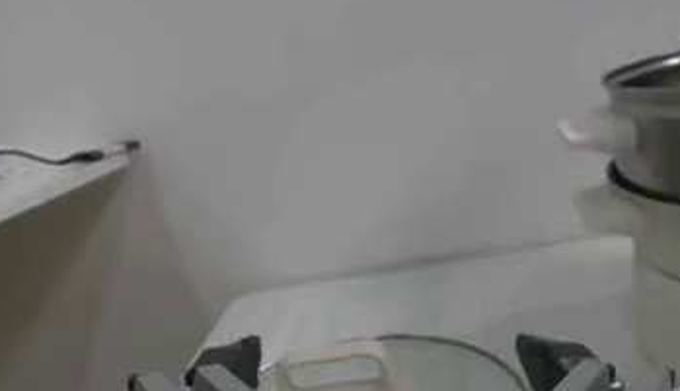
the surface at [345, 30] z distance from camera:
75.8 cm
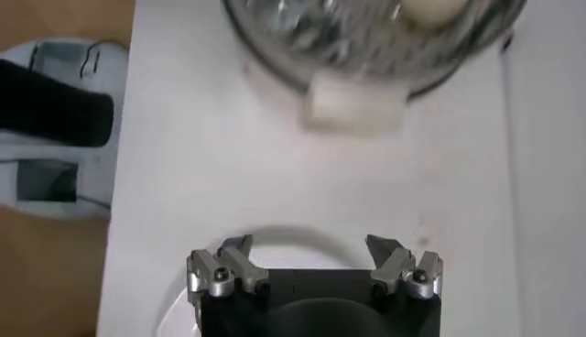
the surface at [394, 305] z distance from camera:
13.8 cm
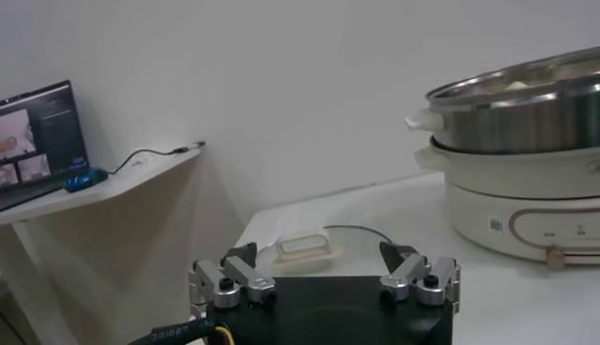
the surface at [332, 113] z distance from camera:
76.7 cm
